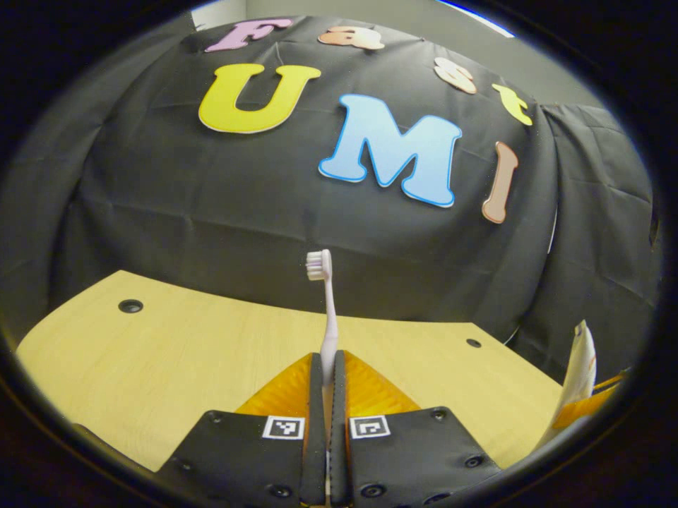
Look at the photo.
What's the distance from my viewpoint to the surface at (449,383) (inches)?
13.3
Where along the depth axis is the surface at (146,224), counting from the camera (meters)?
0.440
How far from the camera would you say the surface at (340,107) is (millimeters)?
495
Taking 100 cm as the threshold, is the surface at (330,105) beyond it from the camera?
no
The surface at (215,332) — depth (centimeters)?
34.2
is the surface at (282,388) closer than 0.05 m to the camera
no
